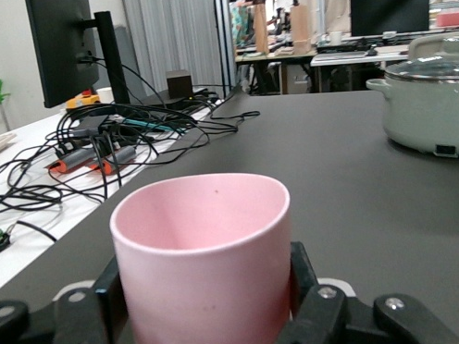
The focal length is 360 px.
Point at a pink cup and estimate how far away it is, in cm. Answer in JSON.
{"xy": [224, 255], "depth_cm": 10.2}
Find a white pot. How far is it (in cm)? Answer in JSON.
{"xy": [456, 103], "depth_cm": 56.7}
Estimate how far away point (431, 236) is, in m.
0.409
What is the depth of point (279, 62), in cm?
274.9
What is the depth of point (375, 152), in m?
0.672
